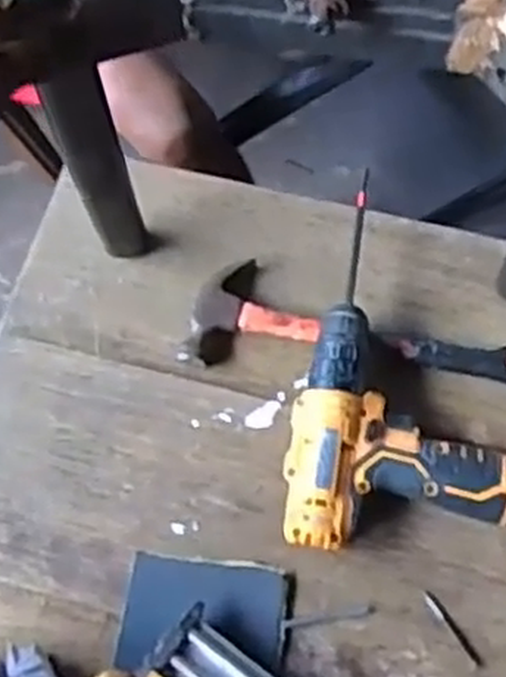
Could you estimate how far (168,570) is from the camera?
708 mm

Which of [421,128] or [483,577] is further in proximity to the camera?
[421,128]

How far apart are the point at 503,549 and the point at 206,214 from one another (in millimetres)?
375

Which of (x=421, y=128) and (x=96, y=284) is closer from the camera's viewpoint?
(x=96, y=284)

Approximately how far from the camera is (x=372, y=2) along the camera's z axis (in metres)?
0.426

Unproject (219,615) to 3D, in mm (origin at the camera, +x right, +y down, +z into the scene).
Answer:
(-24, 200, 695)

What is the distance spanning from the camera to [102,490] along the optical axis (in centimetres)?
74.7

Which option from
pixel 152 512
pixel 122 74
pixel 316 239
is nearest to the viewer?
pixel 152 512

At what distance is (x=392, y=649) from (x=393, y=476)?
125 mm

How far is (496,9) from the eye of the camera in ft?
1.362

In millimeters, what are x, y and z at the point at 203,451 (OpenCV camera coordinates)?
(-39, 90, 764)

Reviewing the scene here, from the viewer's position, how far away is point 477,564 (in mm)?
723

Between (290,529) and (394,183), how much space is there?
0.735m

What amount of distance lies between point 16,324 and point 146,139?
0.260 metres

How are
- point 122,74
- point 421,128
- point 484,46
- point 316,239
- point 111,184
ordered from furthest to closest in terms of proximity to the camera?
point 421,128
point 122,74
point 316,239
point 111,184
point 484,46

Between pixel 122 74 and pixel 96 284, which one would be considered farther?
pixel 122 74

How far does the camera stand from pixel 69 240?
2.713ft

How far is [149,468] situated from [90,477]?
4.6 centimetres

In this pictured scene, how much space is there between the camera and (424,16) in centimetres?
43.0

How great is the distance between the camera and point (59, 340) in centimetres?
79.0

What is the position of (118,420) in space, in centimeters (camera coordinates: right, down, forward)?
(-10.8, 6.5, 77.0)

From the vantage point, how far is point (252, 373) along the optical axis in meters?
0.775

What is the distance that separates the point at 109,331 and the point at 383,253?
0.240m
